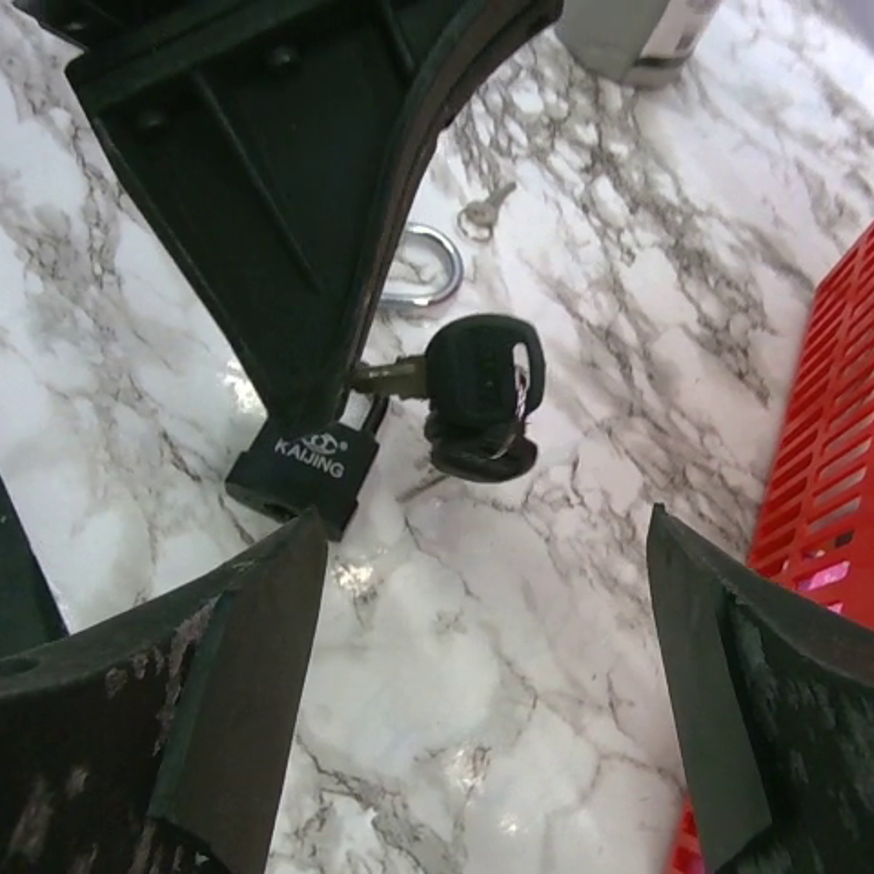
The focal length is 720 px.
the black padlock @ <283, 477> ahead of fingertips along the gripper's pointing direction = 10.8 centimetres.
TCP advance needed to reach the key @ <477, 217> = 29.6 centimetres.
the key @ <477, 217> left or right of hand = Left.
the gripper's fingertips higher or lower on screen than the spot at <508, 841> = Higher.
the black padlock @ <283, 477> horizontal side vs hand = Left.
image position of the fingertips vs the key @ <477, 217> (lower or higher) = Lower.
